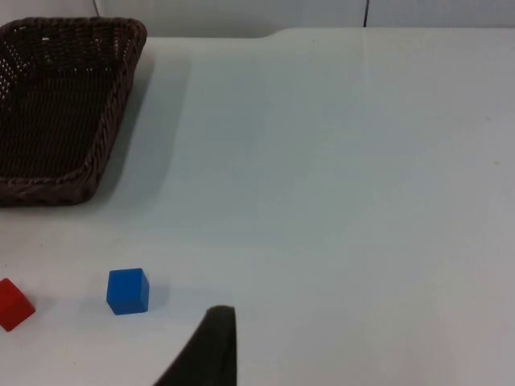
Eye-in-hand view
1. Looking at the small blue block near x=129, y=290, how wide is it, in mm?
Best guess: 38 mm.
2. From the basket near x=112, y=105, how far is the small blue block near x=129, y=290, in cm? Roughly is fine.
Approximately 22 cm.
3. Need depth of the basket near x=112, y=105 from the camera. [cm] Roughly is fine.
Looks like 54 cm.
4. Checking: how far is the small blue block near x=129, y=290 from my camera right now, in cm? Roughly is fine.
Its depth is about 42 cm.
